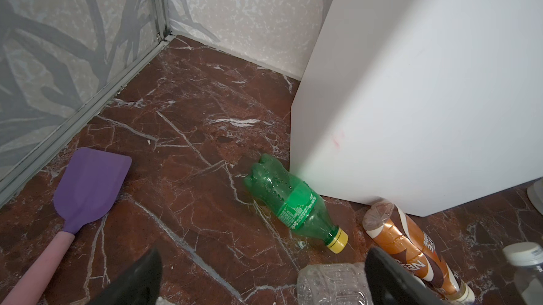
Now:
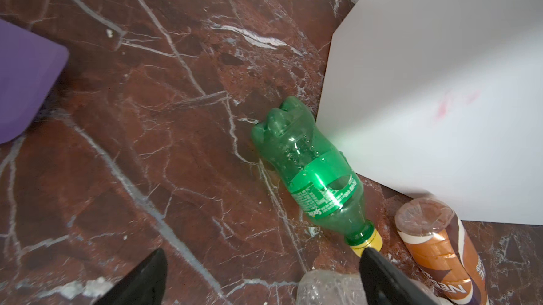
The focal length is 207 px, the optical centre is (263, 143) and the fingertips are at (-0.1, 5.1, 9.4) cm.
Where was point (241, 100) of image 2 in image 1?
[235, 163]
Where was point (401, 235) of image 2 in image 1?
[368, 233]
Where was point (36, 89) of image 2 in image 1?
[115, 183]
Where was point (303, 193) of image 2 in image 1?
[283, 213]
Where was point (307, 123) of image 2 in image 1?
[276, 167]
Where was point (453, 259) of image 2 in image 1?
[403, 239]
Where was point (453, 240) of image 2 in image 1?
[398, 224]
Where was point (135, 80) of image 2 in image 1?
[167, 166]
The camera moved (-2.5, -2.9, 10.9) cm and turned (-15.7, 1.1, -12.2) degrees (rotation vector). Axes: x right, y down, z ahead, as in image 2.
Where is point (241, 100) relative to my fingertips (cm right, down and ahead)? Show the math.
Match in image 1: (235, 163)
Lens distortion: small
Corrected for the turn = (235, 163) rotated by (15.7, -1.1, 12.2) degrees = (233, 99)
Shift in x = 233 - 241 = -8 px, too small to triangulate
Estimated depth ~ 23.6 cm
Right of the camera ~ -2.5 cm
Down from the camera ~ -4.6 cm
Offset = (right, down, depth) - fingertips = (-2.5, -4.6, 23.6) - (-0.1, 5.1, 9.4) = (-2.4, -9.7, 14.2) cm
Between the fingers? no
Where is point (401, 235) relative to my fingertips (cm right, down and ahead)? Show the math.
Match in image 1: (368, 233)
Lens distortion: small
Corrected for the turn = (368, 233) rotated by (15.7, -1.1, 12.2) degrees = (341, 189)
Shift in x = 341 - 401 = -60 px
Pixels from centre = 341 - 263 = 78 px
Depth = (focal length * move right - pixels from centre * move ahead) / shift = (207 * (-2.5) - 78 * 10.9) / (-60) = (-517.5 - 850.2) / (-60) = -1367.7 / (-60) = 22.8 cm
Right of the camera ~ 15.2 cm
Down from the camera ~ 9.5 cm
Offset = (right, down, depth) - fingertips = (15.2, 9.5, 22.8) - (-0.1, 5.1, 9.4) = (15.3, 4.4, 13.4) cm
Between the fingers? no
